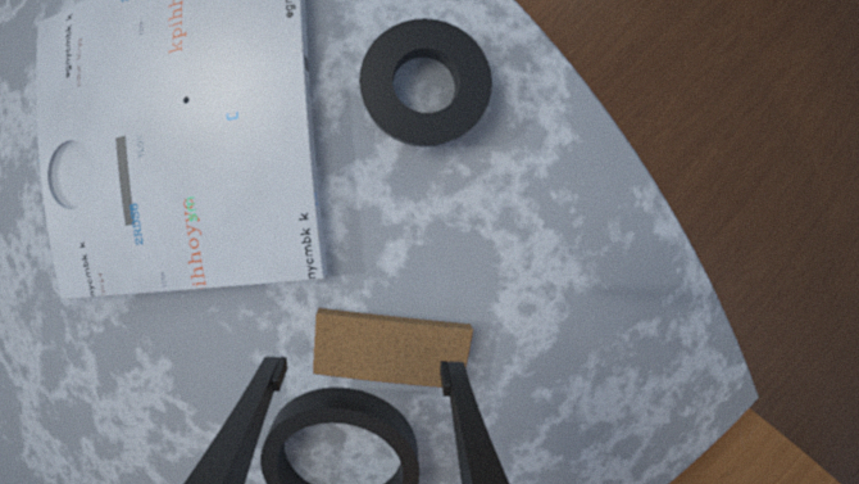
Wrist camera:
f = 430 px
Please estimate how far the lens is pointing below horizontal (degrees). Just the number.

79

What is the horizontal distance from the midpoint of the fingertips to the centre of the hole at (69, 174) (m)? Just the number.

0.196

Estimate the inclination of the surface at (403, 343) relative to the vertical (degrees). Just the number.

90

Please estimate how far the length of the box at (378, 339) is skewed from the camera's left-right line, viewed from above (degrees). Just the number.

8

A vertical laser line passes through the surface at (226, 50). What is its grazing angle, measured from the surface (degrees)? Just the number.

90

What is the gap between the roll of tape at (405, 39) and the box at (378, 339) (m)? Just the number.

0.091

